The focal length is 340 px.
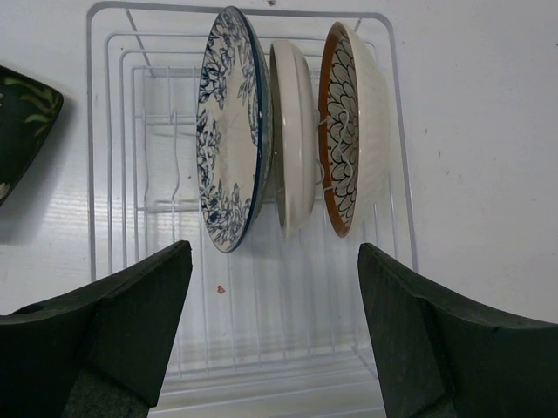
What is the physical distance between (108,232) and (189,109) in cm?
17.9

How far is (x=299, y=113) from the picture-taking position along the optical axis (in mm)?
254

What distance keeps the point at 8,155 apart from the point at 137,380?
0.391 metres

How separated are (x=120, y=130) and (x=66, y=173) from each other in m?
0.080

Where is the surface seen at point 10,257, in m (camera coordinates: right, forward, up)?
(-0.312, 0.381, -0.057)

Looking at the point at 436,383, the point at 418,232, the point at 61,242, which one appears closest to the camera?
the point at 436,383

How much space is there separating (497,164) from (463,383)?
1.719 ft

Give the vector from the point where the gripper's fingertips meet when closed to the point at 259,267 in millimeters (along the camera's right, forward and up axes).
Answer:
(-28, 277, -57)

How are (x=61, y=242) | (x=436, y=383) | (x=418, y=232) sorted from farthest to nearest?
(x=418, y=232) → (x=61, y=242) → (x=436, y=383)

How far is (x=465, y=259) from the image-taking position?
0.475m

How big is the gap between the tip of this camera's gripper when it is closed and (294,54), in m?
0.187

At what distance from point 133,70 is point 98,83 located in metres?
0.044

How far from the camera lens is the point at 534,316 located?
484mm

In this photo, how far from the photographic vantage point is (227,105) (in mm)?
346

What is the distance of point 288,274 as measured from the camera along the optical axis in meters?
0.432

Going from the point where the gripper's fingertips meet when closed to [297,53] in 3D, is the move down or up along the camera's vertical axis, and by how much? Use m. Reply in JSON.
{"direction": "up", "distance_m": 0.143}

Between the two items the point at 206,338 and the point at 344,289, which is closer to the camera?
the point at 206,338

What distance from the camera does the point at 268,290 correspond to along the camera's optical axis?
0.426 meters

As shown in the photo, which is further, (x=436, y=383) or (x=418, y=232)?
(x=418, y=232)

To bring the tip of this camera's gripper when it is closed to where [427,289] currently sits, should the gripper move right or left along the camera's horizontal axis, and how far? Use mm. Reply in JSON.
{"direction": "right", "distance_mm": 44}

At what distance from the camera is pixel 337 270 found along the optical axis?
0.443 m

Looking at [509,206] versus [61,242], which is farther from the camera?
[509,206]

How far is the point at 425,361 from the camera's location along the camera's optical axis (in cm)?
7.8

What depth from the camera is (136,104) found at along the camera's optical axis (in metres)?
0.421

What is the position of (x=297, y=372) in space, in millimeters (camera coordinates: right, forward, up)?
(14, 422, -205)

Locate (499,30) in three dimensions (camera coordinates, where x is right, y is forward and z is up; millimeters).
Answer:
(328, 522, 273)

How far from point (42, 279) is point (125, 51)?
28.8 centimetres
